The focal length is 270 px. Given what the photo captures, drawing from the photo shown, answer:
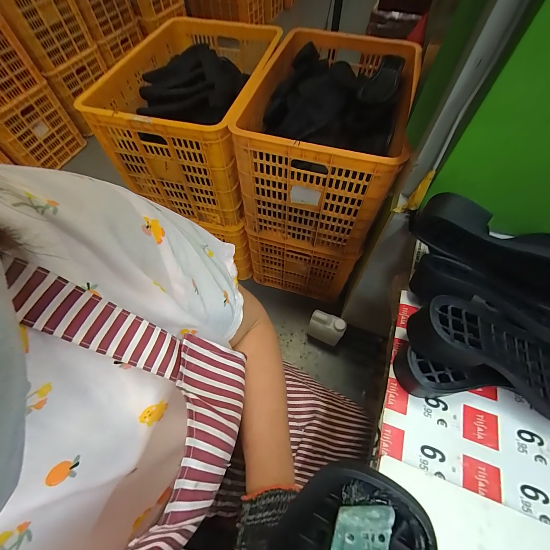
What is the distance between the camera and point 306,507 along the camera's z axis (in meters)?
0.20

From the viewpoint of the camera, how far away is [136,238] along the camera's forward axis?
192 mm

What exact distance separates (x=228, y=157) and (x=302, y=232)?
32.1cm

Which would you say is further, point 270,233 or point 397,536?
point 270,233

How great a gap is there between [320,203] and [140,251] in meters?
0.64

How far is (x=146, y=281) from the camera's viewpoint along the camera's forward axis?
0.621 feet

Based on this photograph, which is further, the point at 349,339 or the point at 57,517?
the point at 349,339

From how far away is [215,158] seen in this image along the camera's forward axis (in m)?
0.75

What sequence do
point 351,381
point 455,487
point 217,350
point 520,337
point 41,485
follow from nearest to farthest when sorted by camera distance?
1. point 41,485
2. point 217,350
3. point 455,487
4. point 520,337
5. point 351,381

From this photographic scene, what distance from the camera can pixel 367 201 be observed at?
70.5cm

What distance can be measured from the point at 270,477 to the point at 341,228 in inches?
27.07

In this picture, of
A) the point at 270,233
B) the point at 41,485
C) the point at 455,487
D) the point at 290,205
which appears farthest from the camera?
the point at 270,233

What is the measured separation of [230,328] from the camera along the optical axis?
0.29m

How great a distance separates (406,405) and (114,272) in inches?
13.94

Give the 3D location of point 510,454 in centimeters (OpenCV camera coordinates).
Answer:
(27.0, 20.6, 31.1)

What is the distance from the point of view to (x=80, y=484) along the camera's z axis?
0.17 m

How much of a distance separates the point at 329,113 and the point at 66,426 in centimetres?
93.5

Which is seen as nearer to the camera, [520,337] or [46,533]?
[46,533]

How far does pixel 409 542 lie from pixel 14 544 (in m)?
0.23

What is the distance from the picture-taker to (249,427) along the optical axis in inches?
11.11

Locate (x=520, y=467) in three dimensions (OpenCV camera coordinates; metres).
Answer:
(0.275, 0.216, 0.304)

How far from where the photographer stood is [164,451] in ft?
0.72

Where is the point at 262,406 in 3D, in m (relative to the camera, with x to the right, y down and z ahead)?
(-0.013, 0.141, 0.292)
